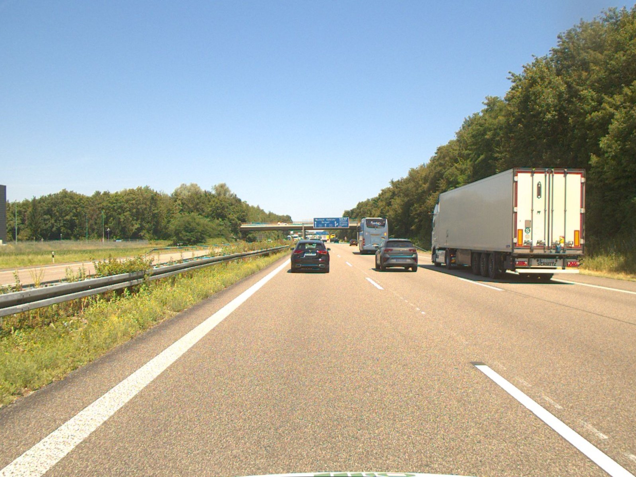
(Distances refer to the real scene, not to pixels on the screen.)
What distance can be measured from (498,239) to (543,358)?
17198 millimetres

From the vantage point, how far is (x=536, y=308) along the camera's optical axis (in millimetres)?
14524

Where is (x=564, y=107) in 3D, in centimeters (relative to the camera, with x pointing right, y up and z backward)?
(1716, 866, -4418)

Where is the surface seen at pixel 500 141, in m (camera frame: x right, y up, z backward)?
(18.22, 9.19, -63.53)

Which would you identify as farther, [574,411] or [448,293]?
[448,293]

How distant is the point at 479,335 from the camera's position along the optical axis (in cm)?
1032

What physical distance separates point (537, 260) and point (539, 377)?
51.5ft

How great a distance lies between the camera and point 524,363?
26.3 ft

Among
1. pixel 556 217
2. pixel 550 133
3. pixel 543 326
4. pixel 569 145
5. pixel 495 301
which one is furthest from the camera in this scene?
pixel 550 133

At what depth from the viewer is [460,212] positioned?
3121cm

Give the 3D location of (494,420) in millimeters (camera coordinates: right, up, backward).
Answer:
(1510, -1486, -5466)

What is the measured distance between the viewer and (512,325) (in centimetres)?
1159

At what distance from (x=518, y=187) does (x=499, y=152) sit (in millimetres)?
44866

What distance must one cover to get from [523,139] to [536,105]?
421 centimetres

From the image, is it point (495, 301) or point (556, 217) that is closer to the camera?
point (495, 301)

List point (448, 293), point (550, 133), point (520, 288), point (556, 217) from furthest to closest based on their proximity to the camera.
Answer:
point (550, 133)
point (556, 217)
point (520, 288)
point (448, 293)

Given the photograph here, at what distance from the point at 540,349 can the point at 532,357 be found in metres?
0.72

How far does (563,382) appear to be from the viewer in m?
7.01

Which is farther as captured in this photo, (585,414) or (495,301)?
(495,301)

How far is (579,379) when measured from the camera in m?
7.10

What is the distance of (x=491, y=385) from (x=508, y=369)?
1.03 metres

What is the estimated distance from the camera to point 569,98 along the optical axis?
45.0 meters

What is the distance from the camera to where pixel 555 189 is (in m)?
22.0
